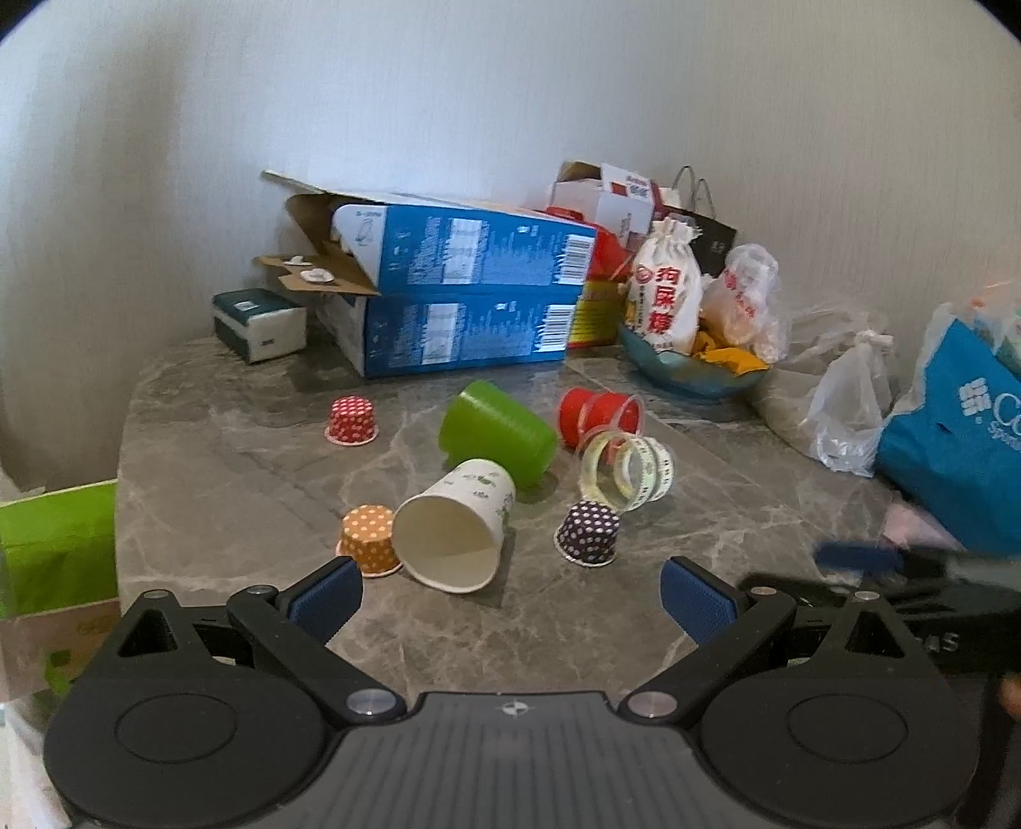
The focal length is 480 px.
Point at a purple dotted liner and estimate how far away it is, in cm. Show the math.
Pixel: (589, 533)
Endpoints: (578, 565), (598, 503)
Size in pixels = sqrt((598 - 578)^2 + (565 - 503)^2) = 65 px
Actual size ≈ 5.0 cm
Depth = focal length * actual size / size in pixels = 480 * 5.0 / 65 = 36.9 cm
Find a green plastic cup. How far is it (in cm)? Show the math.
Pixel: (498, 434)
Endpoints: (443, 416), (555, 453)
Size in pixels = sqrt((555 - 443)^2 + (453 - 416)^2) = 118 px
Actual size ≈ 9.9 cm
Depth = focal length * actual size / size in pixels = 480 * 9.9 / 118 = 40.3 cm
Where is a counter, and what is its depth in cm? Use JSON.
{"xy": [211, 460], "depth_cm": 36.9}
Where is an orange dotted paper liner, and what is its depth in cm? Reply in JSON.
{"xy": [369, 539], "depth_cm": 29.3}
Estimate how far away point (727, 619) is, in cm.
9.8
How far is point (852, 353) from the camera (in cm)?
61.0
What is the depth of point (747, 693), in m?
0.057
